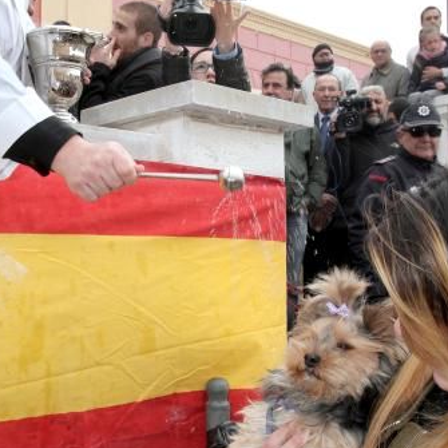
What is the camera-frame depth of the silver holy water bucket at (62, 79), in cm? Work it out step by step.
Edge pixels: (66, 24), (66, 121)
True span across the view: about 31.1 cm
Span in pixels = 121 - 24 = 97 px
Focal length: about 800 px
Depth = focal length * true span / span in pixels = 800 * 31.1 / 97 = 256.5 cm
